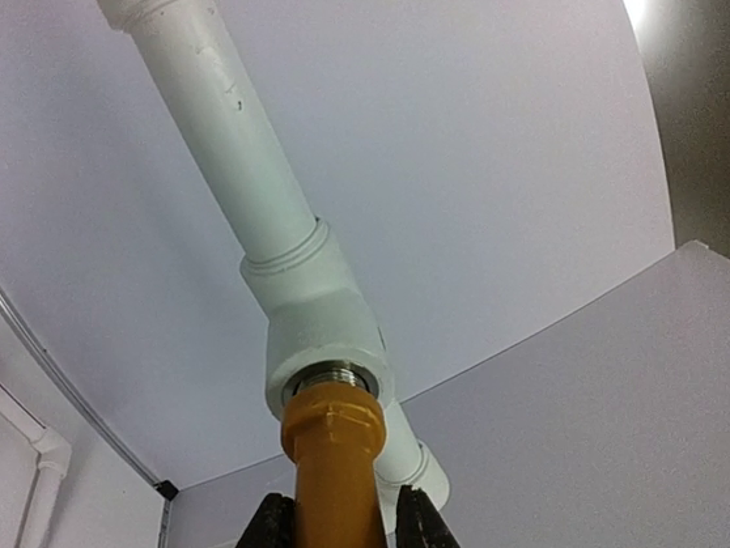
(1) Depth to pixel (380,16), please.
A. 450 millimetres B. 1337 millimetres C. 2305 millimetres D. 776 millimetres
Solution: A. 450 millimetres
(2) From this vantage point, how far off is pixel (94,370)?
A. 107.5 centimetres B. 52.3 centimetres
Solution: B. 52.3 centimetres
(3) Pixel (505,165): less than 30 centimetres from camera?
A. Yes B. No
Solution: B. No
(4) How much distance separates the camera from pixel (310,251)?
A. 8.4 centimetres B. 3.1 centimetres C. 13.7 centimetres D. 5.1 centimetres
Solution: C. 13.7 centimetres
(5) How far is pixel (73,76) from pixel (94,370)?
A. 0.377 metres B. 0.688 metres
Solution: A. 0.377 metres
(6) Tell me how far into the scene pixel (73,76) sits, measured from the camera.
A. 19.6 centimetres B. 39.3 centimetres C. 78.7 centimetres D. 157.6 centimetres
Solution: B. 39.3 centimetres
